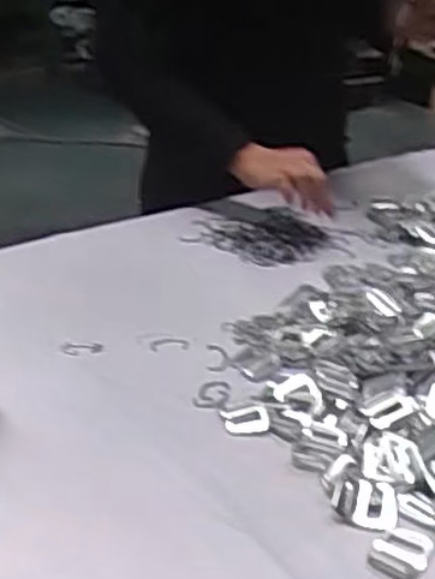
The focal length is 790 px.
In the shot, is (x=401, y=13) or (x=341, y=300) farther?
(x=401, y=13)

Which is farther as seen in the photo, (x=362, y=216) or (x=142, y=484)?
(x=362, y=216)

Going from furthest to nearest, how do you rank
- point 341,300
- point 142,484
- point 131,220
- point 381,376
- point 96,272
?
1. point 131,220
2. point 96,272
3. point 341,300
4. point 381,376
5. point 142,484

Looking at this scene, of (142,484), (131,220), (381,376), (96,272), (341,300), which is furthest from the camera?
(131,220)

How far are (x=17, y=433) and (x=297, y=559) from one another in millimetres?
258

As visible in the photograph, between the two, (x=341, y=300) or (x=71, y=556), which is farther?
(x=341, y=300)

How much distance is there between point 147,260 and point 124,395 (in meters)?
0.281

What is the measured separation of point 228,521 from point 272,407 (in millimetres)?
142

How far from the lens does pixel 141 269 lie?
35.56 inches

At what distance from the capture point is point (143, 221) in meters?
1.007

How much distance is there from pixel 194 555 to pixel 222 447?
4.95 inches

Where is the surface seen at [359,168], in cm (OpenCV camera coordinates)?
(20.9, -17.2, 119.6)

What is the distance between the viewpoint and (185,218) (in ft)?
3.345

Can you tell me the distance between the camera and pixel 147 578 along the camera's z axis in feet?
1.632

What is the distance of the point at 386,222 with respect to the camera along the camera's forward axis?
3.396ft

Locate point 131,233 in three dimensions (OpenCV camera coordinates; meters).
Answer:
(-0.103, -0.064, 0.984)

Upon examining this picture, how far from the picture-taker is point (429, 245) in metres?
0.957

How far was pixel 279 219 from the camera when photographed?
1.031 metres

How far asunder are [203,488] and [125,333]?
9.08 inches

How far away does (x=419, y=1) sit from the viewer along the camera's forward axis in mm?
1022

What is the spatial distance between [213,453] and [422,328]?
233 millimetres

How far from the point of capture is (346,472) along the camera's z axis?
1.922 ft

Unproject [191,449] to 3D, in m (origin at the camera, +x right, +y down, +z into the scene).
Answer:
(-0.021, 0.128, 0.620)
